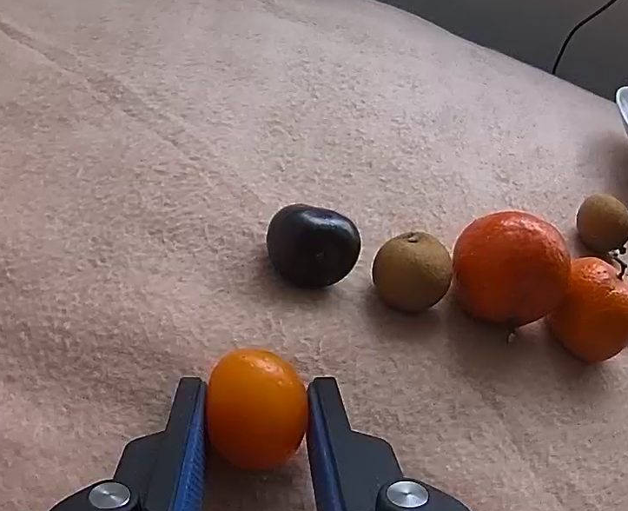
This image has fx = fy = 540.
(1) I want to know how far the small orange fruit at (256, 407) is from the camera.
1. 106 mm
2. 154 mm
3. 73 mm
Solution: 1.
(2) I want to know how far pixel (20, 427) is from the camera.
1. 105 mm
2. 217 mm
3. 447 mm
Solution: 1.
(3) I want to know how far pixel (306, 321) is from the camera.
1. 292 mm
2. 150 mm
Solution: 2.
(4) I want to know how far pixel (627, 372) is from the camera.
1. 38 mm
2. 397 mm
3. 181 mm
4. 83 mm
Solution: 3.
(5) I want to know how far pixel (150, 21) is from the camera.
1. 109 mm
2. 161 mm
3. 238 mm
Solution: 3.
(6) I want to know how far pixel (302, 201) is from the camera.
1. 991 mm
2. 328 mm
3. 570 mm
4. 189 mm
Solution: 4.
